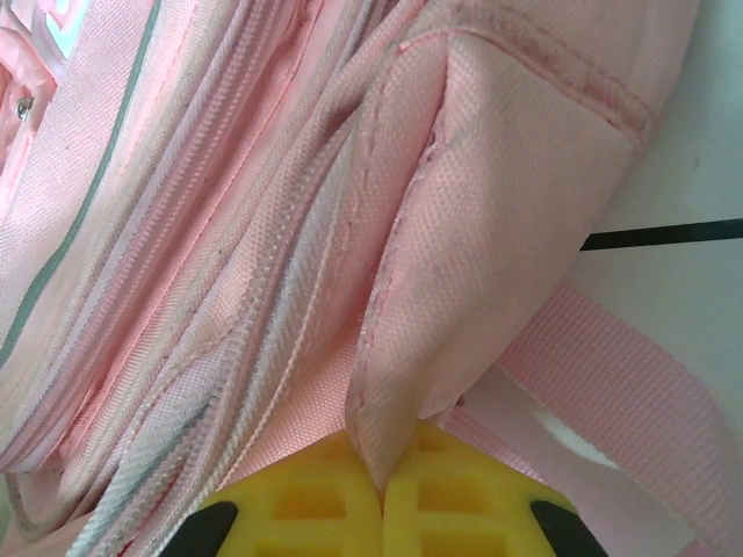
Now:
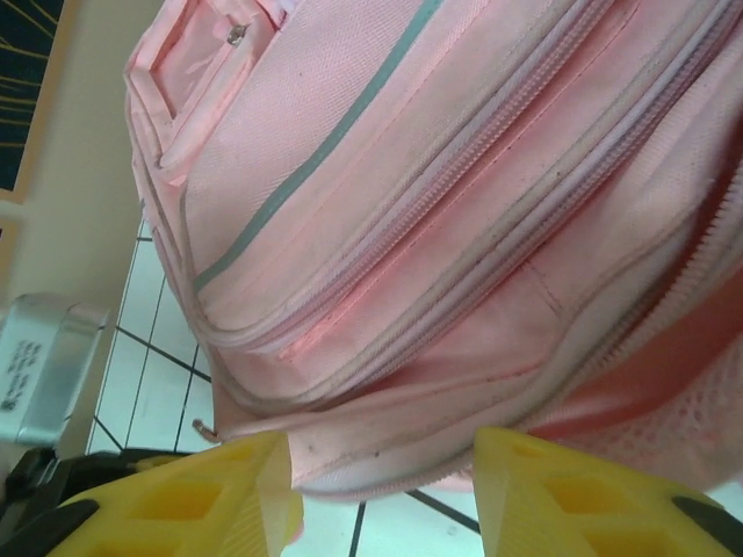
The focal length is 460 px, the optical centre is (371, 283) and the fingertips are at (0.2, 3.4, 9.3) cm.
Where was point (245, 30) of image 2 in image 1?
[32, 102]
